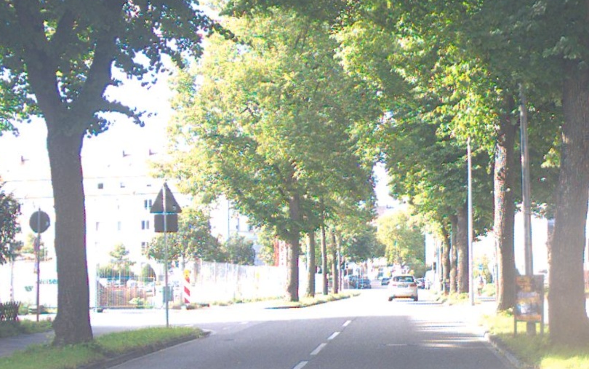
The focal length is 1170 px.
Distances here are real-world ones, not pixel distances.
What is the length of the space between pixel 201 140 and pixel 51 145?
3496 centimetres

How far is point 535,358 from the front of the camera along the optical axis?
17057mm

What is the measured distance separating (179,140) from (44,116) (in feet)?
131

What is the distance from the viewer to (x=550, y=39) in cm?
1708

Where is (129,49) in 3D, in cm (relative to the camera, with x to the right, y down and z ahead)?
(-295, -230, 2197)

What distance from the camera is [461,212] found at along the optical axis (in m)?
54.3

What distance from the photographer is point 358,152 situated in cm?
6621

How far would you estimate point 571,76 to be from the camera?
57.2 feet

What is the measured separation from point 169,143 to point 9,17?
36.5 metres

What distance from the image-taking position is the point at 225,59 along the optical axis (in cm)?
5606

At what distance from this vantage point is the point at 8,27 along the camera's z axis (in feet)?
66.3

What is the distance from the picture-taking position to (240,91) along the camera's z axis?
191ft

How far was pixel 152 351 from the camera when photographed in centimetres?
2408

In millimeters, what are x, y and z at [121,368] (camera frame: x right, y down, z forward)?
(-2924, 2990, 20350)

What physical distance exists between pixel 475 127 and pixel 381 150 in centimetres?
3560

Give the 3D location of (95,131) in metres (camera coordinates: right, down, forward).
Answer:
(-3.38, -0.86, 20.90)
